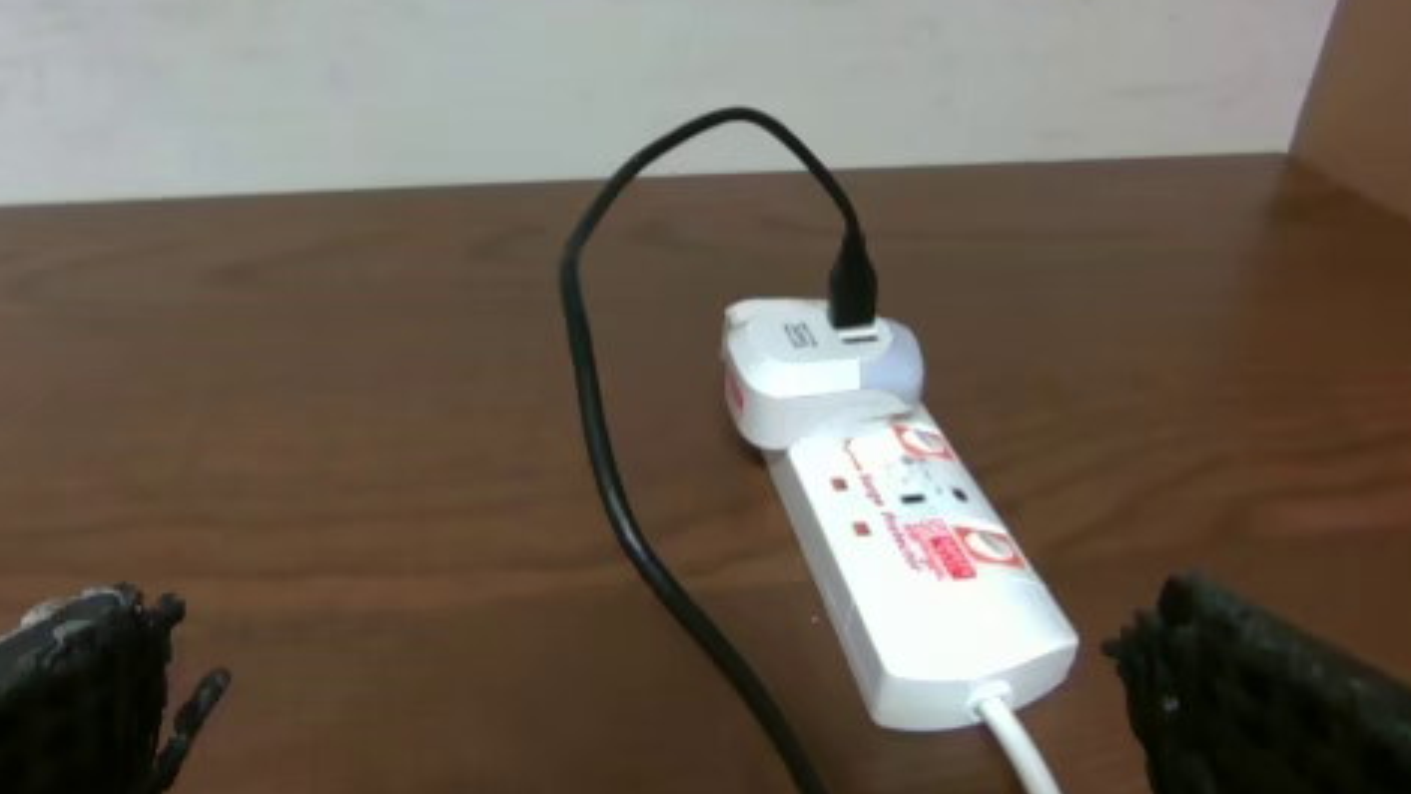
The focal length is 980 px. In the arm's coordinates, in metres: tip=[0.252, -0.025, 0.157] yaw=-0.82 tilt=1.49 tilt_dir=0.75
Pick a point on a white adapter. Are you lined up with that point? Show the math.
White adapter: pixel (957, 633)
Where the gripper would land if it went straight down: below the image
Gap right in the image ≈ 0.087 m
Gap up in the image ≈ 0.132 m
Image right, in the arm's axes = (cos(yaw), sin(yaw)) = (cos(-0.82), sin(-0.82)) = (0.682, -0.731)
Image up, in the arm's axes = (-sin(yaw), cos(yaw)) = (0.731, 0.682)
Move = gap right · image right + gap up · image up = 0.087 · (0.682, -0.731) + 0.132 · (0.731, 0.682) = (0.156, 0.026) m
New position = tip + move = (0.252, -0.025) + (0.156, 0.026) = (0.408, 0.001) m
Distance to move = √(0.156² + 0.026²) = 0.158 m
Lined up (within 0.02 m)? 0.158 ≥ 0.02, so no
